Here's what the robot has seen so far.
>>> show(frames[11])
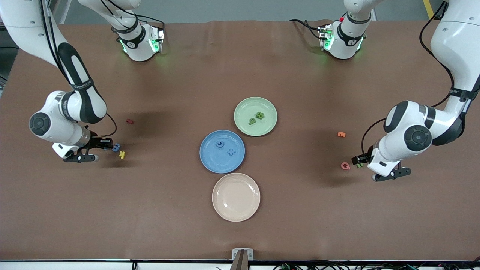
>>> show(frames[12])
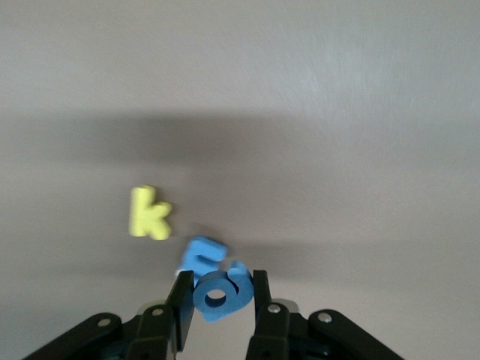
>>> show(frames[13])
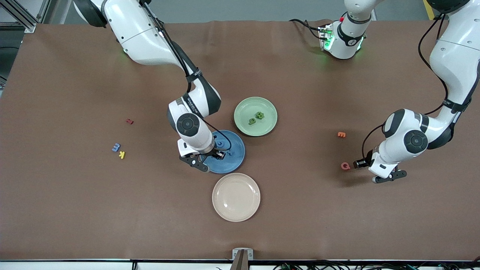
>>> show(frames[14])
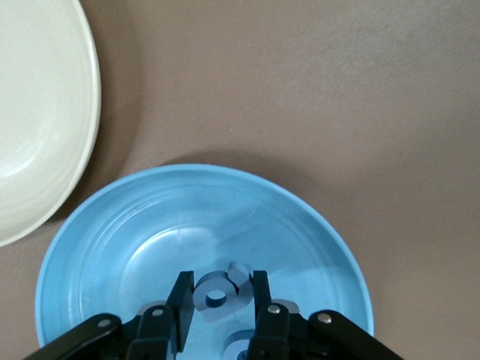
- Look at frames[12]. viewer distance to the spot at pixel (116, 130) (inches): 7.1
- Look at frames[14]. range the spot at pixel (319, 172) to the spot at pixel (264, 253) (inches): 2.4
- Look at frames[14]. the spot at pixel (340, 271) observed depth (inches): 6.7
